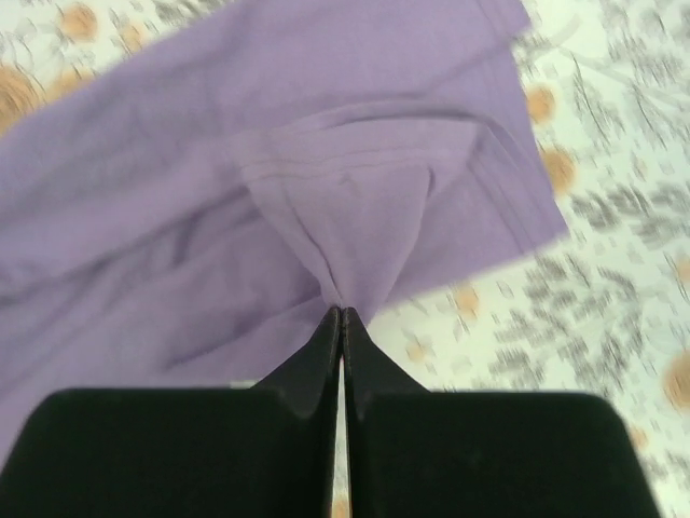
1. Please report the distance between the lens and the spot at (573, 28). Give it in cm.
23.9 cm
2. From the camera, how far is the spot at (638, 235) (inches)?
9.9 in
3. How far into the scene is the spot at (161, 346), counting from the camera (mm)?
223 mm
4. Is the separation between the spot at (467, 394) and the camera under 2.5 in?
yes
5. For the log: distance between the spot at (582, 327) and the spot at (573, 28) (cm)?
17.4 cm
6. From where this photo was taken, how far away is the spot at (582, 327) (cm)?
25.2 cm
